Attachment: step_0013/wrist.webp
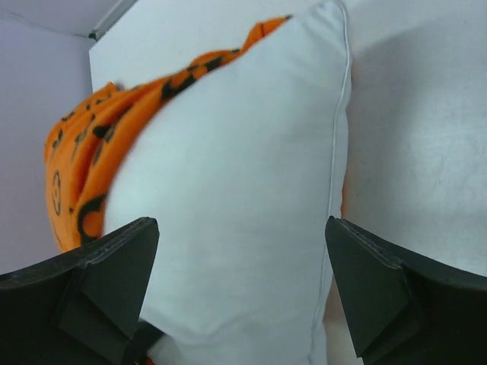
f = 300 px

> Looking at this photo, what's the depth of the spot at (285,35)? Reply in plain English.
I'd estimate 25.2 cm.
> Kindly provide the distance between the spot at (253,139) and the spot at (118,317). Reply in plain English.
The distance is about 16.8 cm.
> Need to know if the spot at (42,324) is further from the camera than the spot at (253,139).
No.
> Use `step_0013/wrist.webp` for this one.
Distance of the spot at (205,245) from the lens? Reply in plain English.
Depth: 24.6 cm.
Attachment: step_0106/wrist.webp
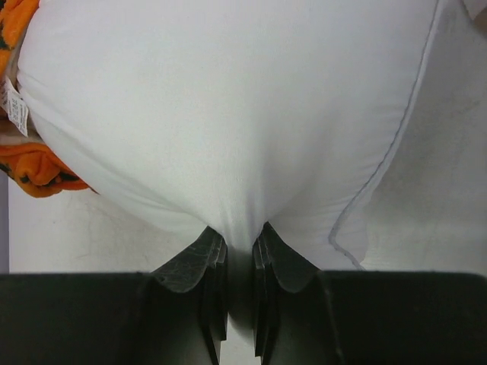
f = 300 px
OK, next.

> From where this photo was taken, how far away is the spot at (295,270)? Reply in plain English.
Its depth is about 7.9 cm.
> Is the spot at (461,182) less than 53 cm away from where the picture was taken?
Yes.
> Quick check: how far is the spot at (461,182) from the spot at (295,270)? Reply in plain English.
Just about 28.3 cm.
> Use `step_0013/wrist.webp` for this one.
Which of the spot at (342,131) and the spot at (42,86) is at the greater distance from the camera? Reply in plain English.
The spot at (42,86) is farther.
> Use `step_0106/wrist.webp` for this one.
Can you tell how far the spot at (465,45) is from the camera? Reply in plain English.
28.3 cm from the camera.
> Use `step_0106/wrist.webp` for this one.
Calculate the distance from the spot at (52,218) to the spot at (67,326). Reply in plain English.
They're about 67.8 cm apart.
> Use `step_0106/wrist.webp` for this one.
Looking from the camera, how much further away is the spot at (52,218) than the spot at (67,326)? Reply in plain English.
56.9 cm, approximately.
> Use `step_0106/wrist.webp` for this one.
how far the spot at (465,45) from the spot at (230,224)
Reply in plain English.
It comes to 31.1 cm.
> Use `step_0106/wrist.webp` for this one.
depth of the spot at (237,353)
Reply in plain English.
39.6 cm.
